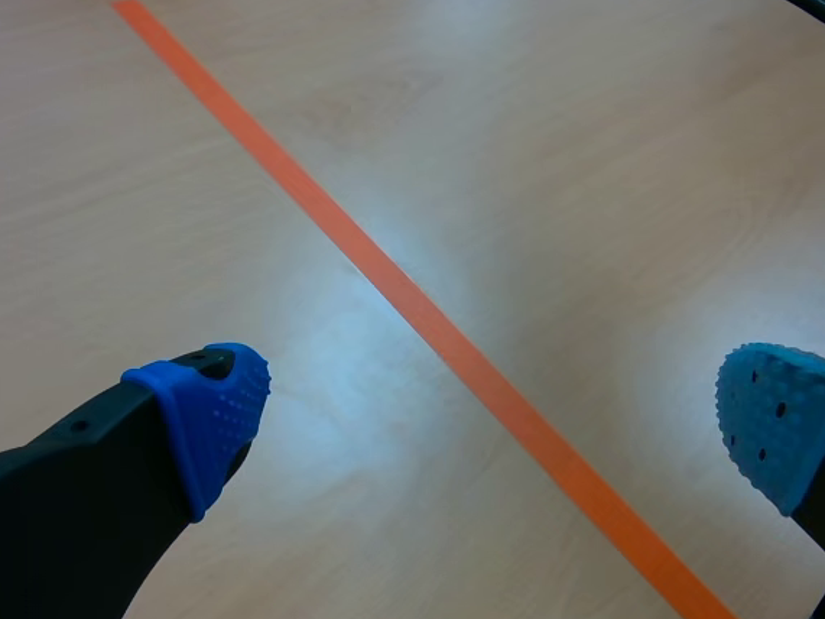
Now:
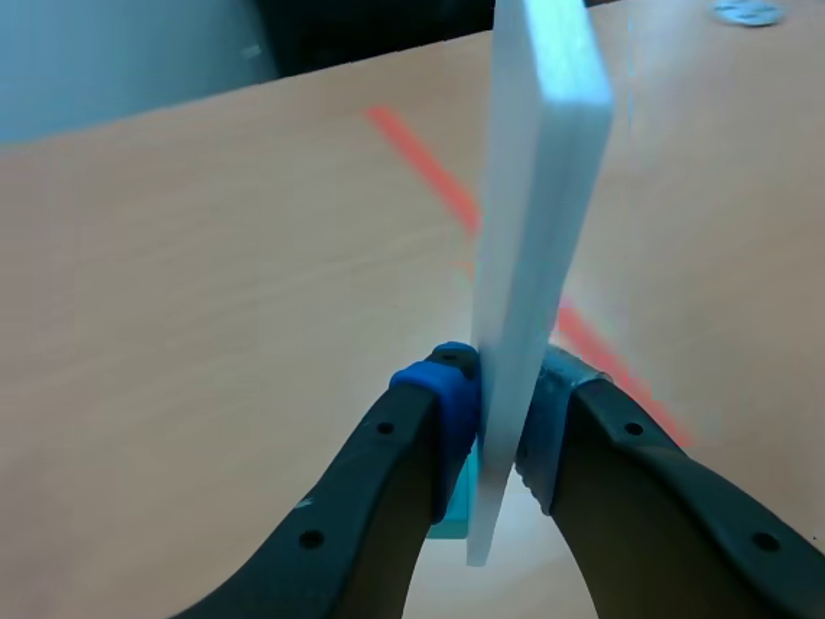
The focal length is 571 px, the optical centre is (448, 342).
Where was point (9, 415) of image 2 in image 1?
out of view
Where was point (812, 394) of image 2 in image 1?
[560, 285]
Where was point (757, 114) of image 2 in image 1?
[508, 10]
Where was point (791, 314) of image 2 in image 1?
[540, 211]
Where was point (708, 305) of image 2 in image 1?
[464, 210]
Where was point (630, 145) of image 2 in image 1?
[382, 45]
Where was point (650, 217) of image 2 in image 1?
[405, 122]
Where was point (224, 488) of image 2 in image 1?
out of view
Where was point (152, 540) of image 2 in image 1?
out of view
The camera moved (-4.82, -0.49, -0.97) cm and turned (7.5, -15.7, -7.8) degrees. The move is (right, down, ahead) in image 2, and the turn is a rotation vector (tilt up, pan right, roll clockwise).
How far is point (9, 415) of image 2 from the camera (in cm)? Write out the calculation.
Same point in image 1: out of view, so can't triangulate
Depth ≈ 30.8 cm
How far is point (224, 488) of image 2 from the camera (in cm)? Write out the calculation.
Same point in image 1: out of view, so can't triangulate
Depth ≈ 28.2 cm
